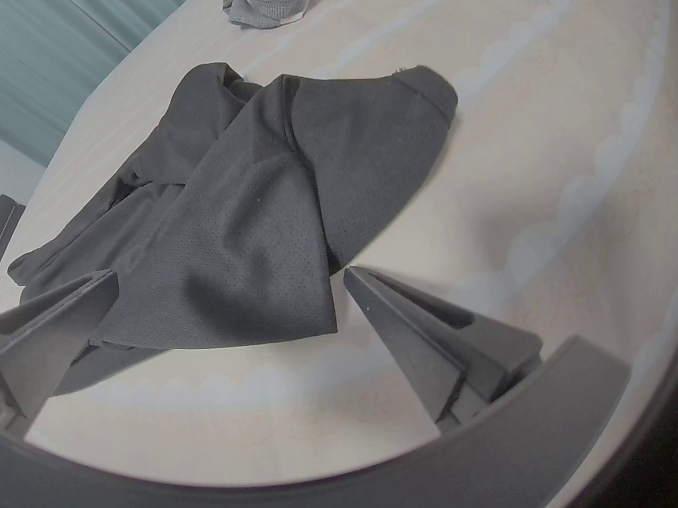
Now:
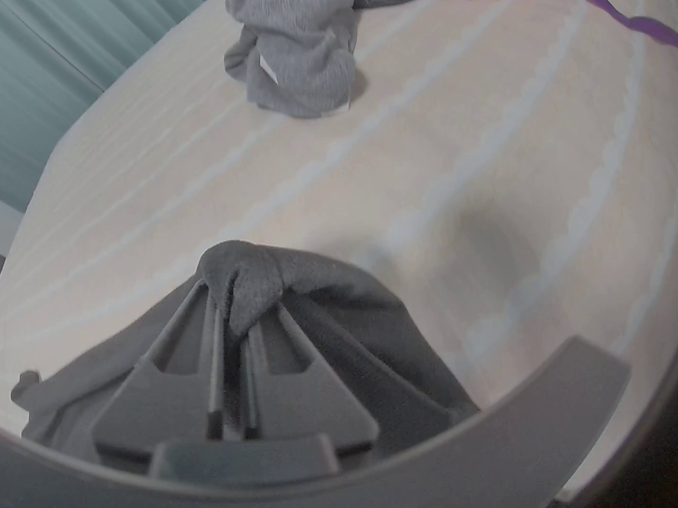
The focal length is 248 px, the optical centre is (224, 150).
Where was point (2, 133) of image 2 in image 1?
[33, 92]
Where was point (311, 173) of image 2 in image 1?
[262, 58]
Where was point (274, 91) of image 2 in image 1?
[247, 9]
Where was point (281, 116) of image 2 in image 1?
[254, 30]
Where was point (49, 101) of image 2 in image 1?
[79, 62]
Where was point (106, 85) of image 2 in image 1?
[133, 44]
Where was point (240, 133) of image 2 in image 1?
[223, 48]
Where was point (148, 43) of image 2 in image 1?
[172, 5]
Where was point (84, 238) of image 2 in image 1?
[96, 150]
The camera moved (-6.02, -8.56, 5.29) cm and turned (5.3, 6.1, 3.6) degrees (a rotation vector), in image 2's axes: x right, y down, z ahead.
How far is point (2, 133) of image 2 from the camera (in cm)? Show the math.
In image 1: (33, 92)
Lens distortion: too large to triangulate
Depth ≈ 142.7 cm
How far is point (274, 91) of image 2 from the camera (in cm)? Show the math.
In image 1: (247, 9)
Lens distortion: too large to triangulate
Depth ≈ 22.8 cm
